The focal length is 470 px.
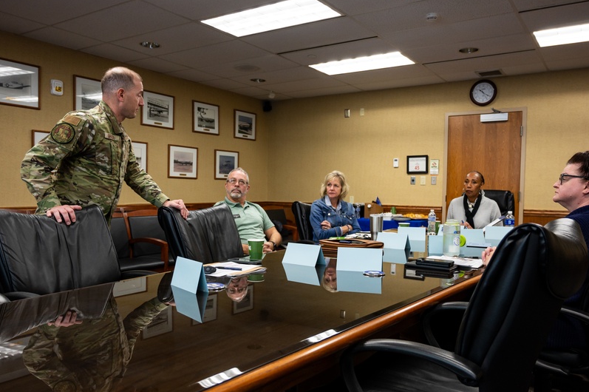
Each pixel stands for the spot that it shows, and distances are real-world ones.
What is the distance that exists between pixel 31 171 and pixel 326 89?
5.69m

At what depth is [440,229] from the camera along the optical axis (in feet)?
9.45

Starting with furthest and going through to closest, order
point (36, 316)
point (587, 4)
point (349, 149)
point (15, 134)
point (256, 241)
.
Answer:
point (349, 149) → point (15, 134) → point (587, 4) → point (256, 241) → point (36, 316)

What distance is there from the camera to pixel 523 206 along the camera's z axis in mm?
6404

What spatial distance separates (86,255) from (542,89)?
20.2ft

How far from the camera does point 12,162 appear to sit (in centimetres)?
492

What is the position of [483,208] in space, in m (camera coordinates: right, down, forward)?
(1.86, 0.12, 4.61)

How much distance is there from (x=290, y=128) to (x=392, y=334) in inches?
277

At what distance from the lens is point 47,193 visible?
2.29 metres

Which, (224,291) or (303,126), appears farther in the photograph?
(303,126)

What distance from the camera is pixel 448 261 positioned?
214 centimetres

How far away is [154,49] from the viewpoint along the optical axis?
5330 millimetres

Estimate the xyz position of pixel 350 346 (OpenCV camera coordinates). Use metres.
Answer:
(0.14, 0.38, 1.17)

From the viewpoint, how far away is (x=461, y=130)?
6782 mm

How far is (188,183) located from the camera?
687 centimetres

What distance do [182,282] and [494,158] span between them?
5.95 m

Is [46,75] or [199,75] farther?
[199,75]

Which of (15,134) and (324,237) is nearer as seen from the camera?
(324,237)

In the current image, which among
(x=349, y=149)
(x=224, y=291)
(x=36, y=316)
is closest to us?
(x=36, y=316)

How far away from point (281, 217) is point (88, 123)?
5.22 meters

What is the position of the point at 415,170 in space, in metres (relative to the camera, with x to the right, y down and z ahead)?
(1.84, -0.38, 7.12)

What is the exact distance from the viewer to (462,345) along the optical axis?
1055mm

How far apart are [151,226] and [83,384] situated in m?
4.57
